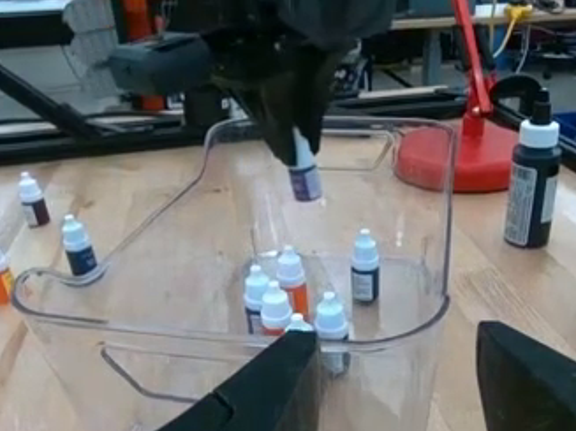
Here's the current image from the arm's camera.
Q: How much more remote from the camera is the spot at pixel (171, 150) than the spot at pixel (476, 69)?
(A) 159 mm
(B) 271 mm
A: (A)
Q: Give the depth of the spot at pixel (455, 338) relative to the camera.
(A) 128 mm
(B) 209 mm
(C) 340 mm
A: (C)
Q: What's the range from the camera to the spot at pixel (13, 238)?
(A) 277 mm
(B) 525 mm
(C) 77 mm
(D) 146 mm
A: (B)
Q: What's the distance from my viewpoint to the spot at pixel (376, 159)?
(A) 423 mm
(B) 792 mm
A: (A)
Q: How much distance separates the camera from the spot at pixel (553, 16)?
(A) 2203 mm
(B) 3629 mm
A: (A)
